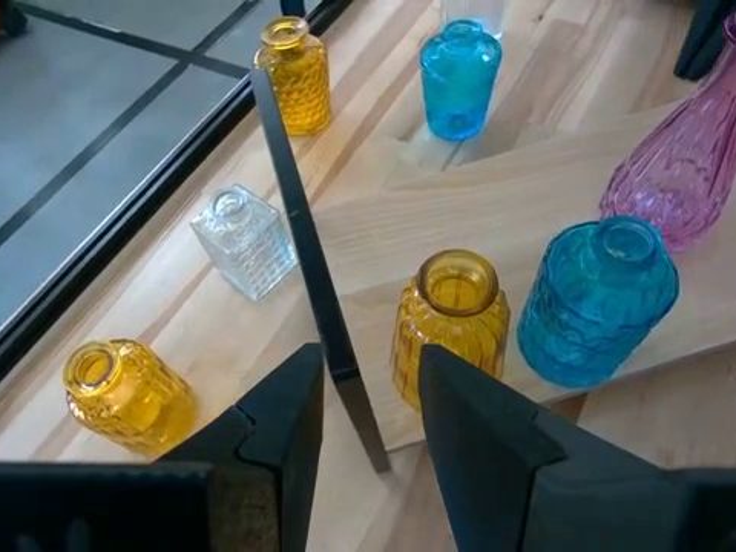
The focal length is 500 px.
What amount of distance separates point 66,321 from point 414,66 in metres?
0.442

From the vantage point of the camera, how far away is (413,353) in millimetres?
247

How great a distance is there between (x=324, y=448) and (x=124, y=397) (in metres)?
0.136

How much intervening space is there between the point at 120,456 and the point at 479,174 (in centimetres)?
34.9

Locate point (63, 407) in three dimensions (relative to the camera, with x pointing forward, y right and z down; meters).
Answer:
(0.374, -0.241, 0.104)

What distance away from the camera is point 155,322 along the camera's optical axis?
40.9cm

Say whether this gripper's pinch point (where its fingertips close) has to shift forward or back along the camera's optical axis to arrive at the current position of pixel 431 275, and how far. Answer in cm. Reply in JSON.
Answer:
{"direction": "forward", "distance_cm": 12.4}

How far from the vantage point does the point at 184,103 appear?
76.16 inches

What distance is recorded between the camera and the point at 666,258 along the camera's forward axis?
0.240m

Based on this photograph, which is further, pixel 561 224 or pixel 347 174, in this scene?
pixel 347 174

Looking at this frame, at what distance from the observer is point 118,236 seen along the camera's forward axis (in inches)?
17.68

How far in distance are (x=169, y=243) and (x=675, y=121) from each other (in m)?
0.402

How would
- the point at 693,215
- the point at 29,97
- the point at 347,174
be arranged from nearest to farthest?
the point at 693,215 → the point at 347,174 → the point at 29,97

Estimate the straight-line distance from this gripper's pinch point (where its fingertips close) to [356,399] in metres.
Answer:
0.100

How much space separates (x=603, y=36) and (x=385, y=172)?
0.977ft

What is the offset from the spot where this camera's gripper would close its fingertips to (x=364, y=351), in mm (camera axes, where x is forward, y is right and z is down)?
(222, -5, 31)

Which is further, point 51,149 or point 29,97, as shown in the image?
point 29,97

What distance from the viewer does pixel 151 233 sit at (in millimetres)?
463

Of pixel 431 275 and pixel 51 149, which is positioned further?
pixel 51 149

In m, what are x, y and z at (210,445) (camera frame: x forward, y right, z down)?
(0.061, -0.020, 0.021)

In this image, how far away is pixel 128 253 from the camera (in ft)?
1.485

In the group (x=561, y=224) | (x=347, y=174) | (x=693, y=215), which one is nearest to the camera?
(x=693, y=215)

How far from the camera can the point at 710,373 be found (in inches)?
13.87

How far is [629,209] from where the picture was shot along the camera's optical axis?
340 mm

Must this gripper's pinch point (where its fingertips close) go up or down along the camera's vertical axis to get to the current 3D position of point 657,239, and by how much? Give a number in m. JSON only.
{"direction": "up", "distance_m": 0.036}

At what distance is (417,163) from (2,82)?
2525 millimetres

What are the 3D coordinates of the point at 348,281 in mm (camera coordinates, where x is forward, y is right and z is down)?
(363, -15, 4)
